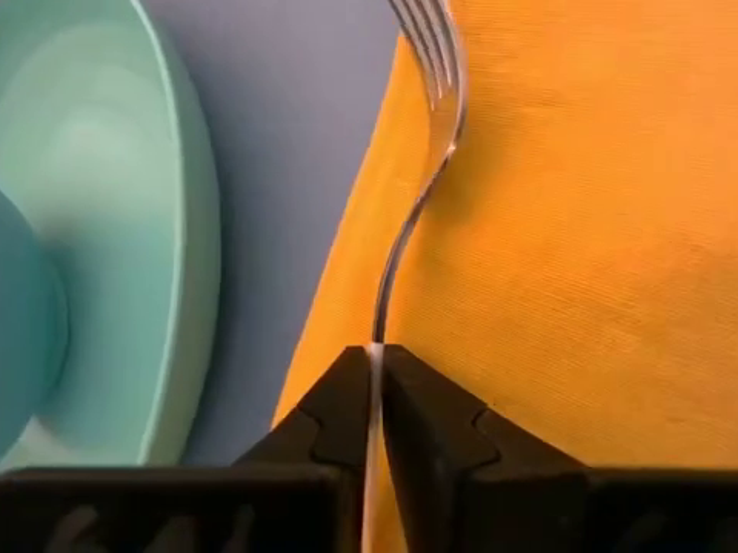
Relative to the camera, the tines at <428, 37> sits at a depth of 108mm.
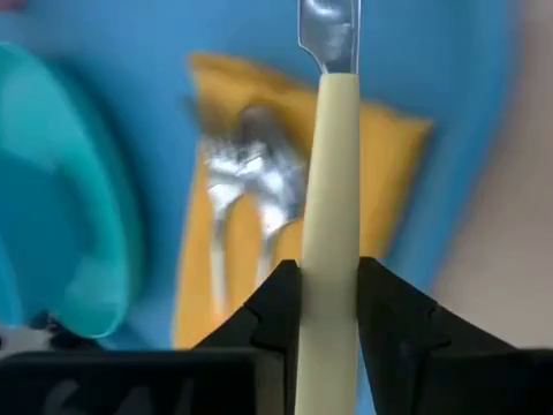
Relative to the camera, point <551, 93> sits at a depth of 116mm.
